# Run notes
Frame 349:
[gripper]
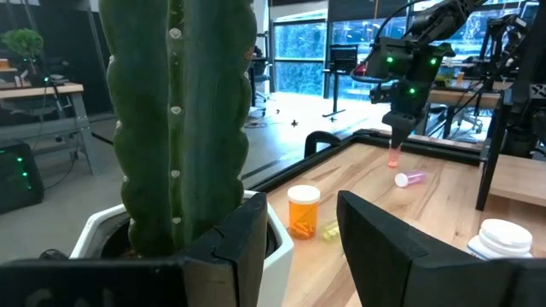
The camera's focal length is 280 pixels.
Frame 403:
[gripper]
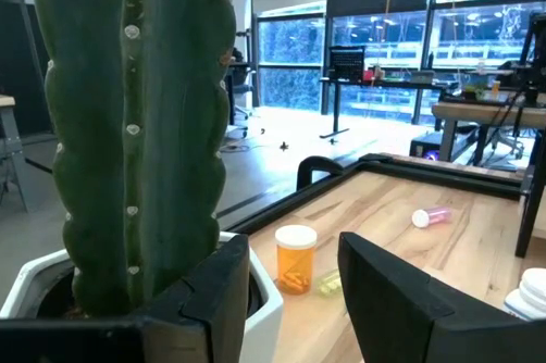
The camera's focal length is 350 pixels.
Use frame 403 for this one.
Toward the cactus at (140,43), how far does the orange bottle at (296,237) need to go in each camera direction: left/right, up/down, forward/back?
7.6 cm left, 9.8 cm up, 27.2 cm back
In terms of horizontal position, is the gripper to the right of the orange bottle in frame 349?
nope
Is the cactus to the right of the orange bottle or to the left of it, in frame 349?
left
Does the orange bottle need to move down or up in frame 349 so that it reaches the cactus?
up
